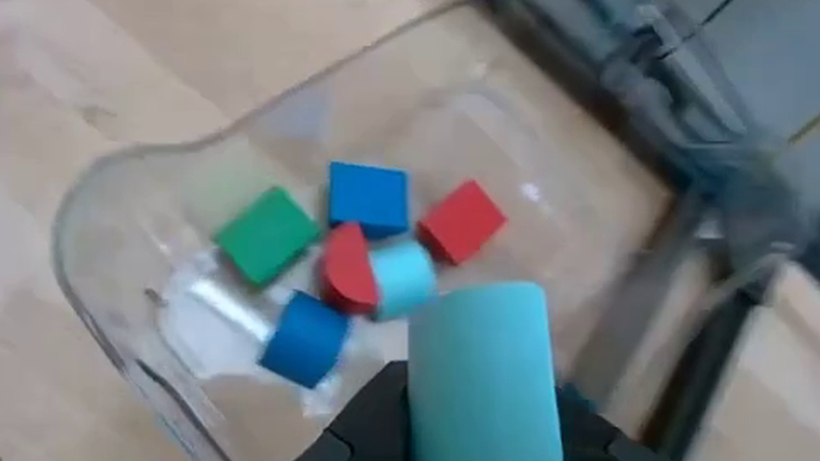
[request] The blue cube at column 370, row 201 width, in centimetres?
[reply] 3.7 cm
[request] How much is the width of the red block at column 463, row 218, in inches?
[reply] 1.2 in
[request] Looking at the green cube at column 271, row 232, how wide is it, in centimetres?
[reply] 3.8 cm
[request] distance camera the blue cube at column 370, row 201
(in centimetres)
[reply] 26.1 cm
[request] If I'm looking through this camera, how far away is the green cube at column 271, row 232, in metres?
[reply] 0.245 m
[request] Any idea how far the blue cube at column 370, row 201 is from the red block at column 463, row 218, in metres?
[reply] 0.048 m
